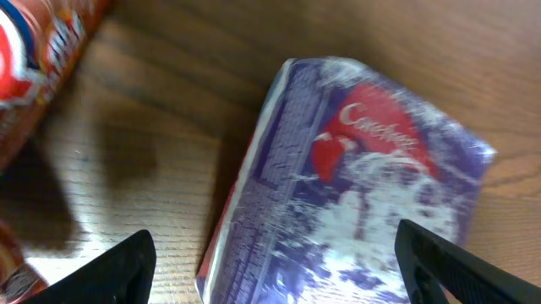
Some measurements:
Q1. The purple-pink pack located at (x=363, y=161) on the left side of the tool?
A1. no

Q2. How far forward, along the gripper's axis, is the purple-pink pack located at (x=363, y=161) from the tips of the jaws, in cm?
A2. approx. 2.2 centimetres

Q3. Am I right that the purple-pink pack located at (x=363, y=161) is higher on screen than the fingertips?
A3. yes

